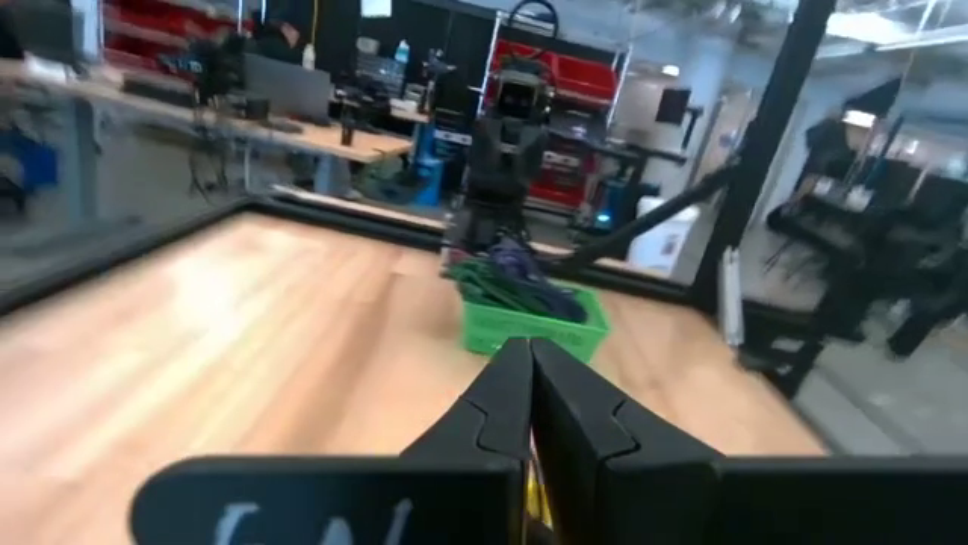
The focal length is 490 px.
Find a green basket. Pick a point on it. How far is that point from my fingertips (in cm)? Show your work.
Where the fingertips would meet: at (533, 363), depth: about 11.0 cm
Green basket: at (495, 324), depth: about 47.4 cm
Forward = object depth - fingertip depth = 47.4 - 11.0 = 36.4 cm
Right of the fingertips: about -0.3 cm
Down from the fingertips: about 2.7 cm
Total distance = sqrt(forward^2 + right^2 + down^2) = sqrt(36.4^2 + (-0.3)^2 + 2.7^2) = 36.5 cm
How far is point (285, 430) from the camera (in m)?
0.319
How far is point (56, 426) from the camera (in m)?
0.285
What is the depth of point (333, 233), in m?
0.660
